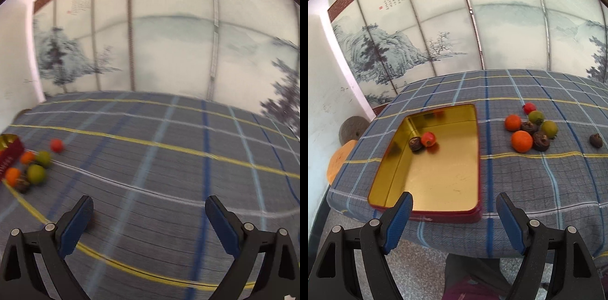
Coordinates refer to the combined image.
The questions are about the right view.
1. Out of the surface at x=424, y=75 and the surface at x=419, y=239, which is closer in?
surface at x=419, y=239
2. Out of the surface at x=435, y=124 and the surface at x=485, y=222, which is closer in?
surface at x=485, y=222
3. Out of the surface at x=506, y=239 and the surface at x=548, y=138, which is closer in?
surface at x=506, y=239
4. From the camera, how far is the surface at x=520, y=51? Answer in mm.
723
5. Report the point-to-point distance between the surface at x=424, y=75 and the surface at x=419, y=239. Answer in mm.
1333
